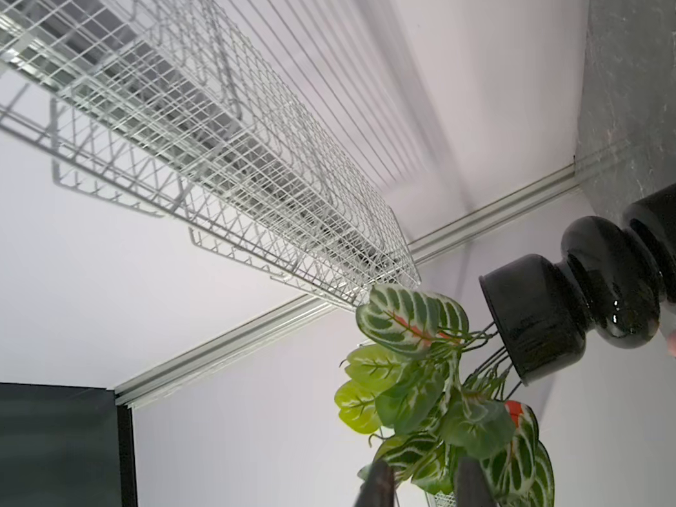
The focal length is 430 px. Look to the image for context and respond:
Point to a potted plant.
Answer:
(615, 293)

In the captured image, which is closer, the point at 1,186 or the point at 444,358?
the point at 444,358

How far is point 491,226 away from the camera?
2.322 ft

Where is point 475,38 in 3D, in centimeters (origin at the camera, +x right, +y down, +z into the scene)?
(13.9, -20.2, 41.2)

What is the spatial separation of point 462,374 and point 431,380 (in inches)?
2.00

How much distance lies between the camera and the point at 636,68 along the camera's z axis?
30.7 centimetres

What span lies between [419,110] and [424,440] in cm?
33.6

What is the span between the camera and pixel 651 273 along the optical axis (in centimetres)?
28.0

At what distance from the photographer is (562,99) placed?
0.51 m

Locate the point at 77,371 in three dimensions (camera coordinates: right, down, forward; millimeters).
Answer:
(-443, 190, 870)

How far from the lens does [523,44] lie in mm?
426

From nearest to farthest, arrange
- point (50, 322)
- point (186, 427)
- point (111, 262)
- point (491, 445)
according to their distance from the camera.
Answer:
point (491, 445) → point (111, 262) → point (50, 322) → point (186, 427)

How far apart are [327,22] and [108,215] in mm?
311

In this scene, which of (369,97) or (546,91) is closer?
(369,97)

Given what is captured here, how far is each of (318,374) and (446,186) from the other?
397mm

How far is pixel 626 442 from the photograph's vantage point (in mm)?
532

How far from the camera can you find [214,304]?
774 millimetres

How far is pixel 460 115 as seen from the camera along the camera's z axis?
1.654 feet
